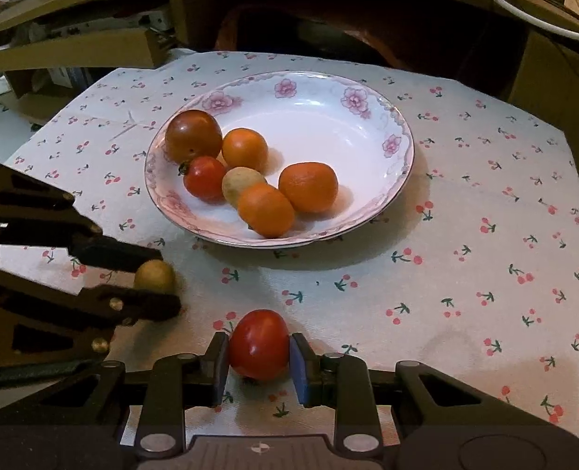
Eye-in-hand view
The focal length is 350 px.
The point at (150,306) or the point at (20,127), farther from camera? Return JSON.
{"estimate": "point at (20,127)"}
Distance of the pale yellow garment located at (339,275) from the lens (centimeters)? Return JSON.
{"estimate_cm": null}
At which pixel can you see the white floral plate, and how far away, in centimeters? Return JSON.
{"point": [352, 125], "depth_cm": 26.1}
